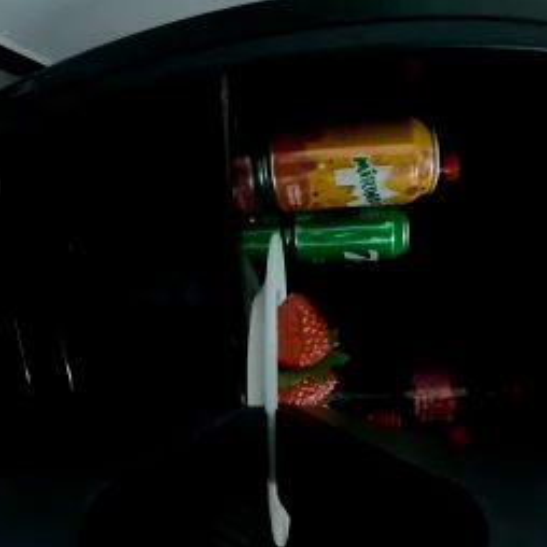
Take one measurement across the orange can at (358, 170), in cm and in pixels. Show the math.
Real size ≈ 5.5 cm
Opposite edges: (354, 123), (362, 205)
Size in the image = √((362 − 354)² + (205 − 123)²) = 82 px
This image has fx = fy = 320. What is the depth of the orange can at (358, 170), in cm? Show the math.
Depth = focal length × real size / size in the image = 320 × 5.5 / 82 = 21.5 cm
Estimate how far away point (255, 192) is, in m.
0.226
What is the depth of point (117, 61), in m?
0.152
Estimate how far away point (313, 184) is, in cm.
21.2
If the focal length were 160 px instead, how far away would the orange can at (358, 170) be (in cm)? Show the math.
Depth = focal length × real size / size in the image = 160 × 5.5 / 82 = 10.7 cm
